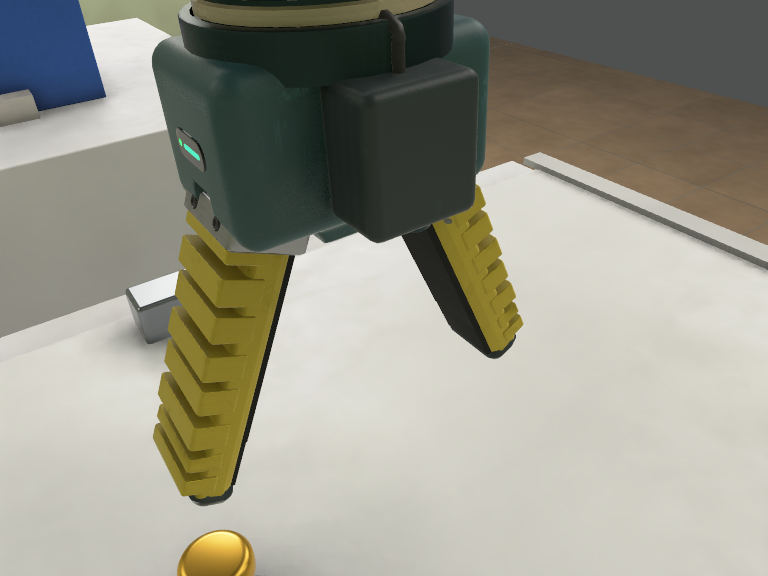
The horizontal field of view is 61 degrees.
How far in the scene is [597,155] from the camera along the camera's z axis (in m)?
2.758

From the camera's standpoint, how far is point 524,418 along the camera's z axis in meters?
0.326

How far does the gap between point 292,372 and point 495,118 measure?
3020 millimetres

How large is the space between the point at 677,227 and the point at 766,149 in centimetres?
270.7

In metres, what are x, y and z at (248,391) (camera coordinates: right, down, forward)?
(-0.040, 0.031, 0.192)

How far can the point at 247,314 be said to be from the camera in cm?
17.9

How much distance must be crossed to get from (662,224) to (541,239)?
9.4 cm

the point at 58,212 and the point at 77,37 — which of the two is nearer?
the point at 58,212

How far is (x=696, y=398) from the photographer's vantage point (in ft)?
1.089

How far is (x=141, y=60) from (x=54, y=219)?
413mm

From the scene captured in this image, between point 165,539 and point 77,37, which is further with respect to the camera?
point 77,37

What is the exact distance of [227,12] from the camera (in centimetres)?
14.3

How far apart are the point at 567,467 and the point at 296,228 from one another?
0.655 ft

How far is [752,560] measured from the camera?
0.257 metres

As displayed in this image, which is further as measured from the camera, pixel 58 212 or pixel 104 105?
pixel 104 105

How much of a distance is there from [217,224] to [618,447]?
0.229 metres

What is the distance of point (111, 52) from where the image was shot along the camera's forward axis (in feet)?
3.576

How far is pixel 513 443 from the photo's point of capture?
1.026 feet

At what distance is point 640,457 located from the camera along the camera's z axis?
0.991 feet

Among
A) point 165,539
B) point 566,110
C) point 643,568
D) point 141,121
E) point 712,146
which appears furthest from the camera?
point 566,110

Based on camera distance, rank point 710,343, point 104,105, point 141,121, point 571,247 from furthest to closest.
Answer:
point 104,105 > point 141,121 > point 571,247 > point 710,343

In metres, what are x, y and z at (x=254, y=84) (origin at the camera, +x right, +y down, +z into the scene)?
(-0.028, -0.044, 0.140)

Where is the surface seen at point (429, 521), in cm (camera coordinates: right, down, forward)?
(2.0, 10.1, 27.9)
